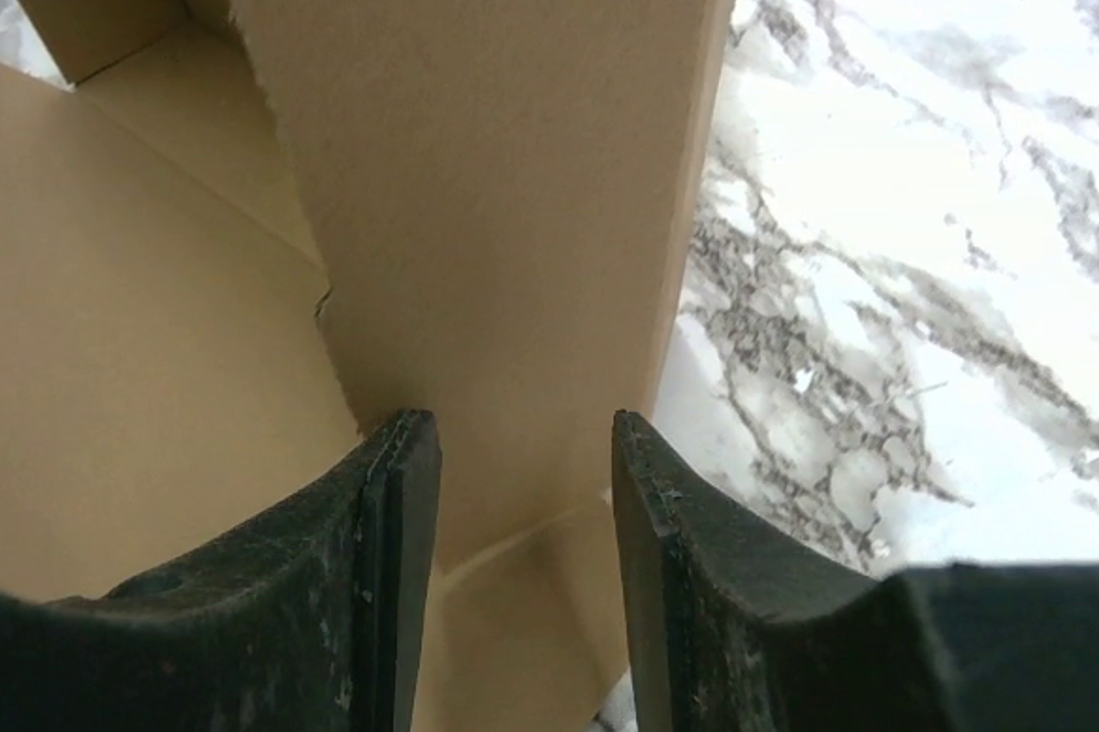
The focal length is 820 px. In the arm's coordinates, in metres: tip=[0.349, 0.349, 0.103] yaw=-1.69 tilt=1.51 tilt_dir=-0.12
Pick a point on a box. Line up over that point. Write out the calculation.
Box: pixel (66, 371)
Going straight down, the gripper lands at: (525, 586)
Offset right in the picture: about -0.145 m
Offset up in the picture: about 0.066 m
Picture right, in the arm's axes = (cos(yaw), sin(yaw)) = (cos(-1.69), sin(-1.69)) = (-0.119, -0.993)
Picture up, in the arm's axes = (-sin(yaw), cos(yaw)) = (0.993, -0.119)
Move = offset right * picture right + offset up * picture up = -0.145 * (-0.119, -0.993) + 0.066 * (0.993, -0.119) = (0.083, 0.136) m
New position = tip + move = (0.349, 0.349) + (0.083, 0.136) = (0.432, 0.485) m
Length of the move = sqrt(0.083^2 + 0.136^2) = 0.159 m
Already lined up (within 0.02 m)? 0.159 >= 0.02, so no
